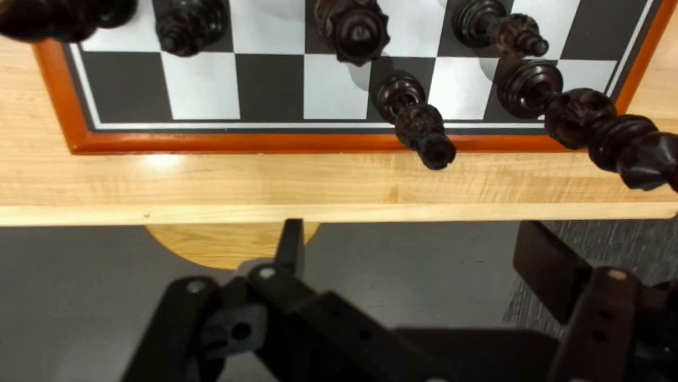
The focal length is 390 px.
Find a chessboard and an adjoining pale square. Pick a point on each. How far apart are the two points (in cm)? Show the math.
Chessboard: at (262, 96), depth: about 23.5 cm
Adjoining pale square: at (201, 76), depth: about 22.6 cm
Difference in the image plane: about 3.5 cm
Depth difference = 23.5 - 22.6 = 0.9 cm
Straight-line distance = sqrt(difference in the image plane^2 + depth difference^2) = sqrt(3.5^2 + 0.9^2) = 3.6 cm
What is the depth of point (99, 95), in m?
0.227
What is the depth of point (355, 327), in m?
0.085
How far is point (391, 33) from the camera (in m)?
0.223
